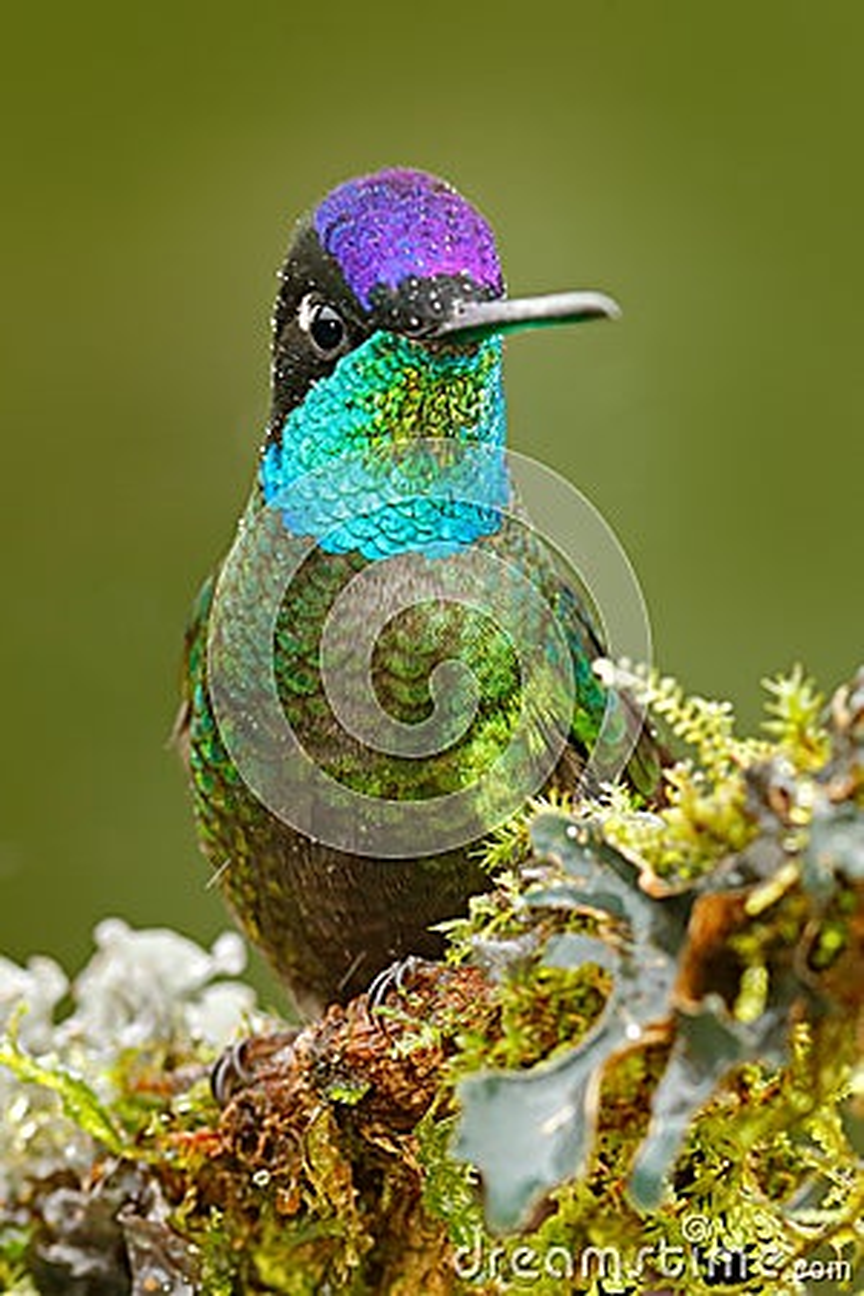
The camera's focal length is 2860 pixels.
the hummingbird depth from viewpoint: 262 mm
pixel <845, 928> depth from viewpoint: 185 mm
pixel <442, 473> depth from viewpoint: 262 mm
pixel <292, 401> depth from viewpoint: 271 mm
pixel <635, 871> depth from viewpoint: 193 mm
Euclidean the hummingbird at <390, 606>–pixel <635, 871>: 74 mm
